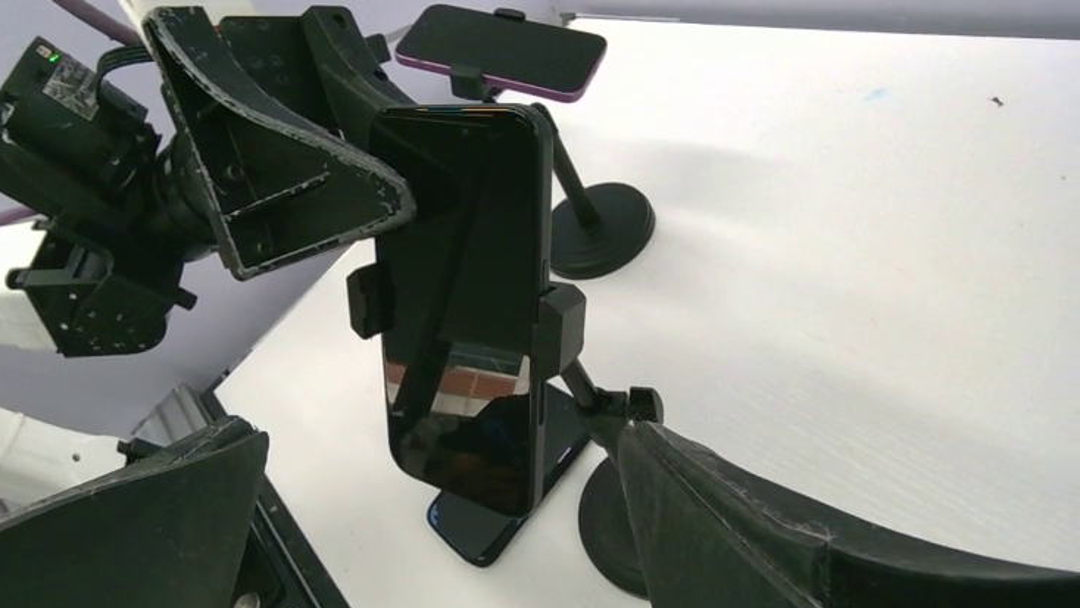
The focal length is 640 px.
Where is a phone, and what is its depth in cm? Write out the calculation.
Pixel: (536, 58)
Edge pixels: (408, 30), (595, 71)
Size in the image = √((595 − 408)² + (71 − 30)²) = 191 px
Actual size ≈ 14.7 cm
Depth = focal length × actual size / size in the image = 640 × 14.7 / 191 = 49.3 cm
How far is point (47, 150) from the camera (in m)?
0.279
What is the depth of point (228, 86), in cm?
22.6
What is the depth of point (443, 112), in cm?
20.5
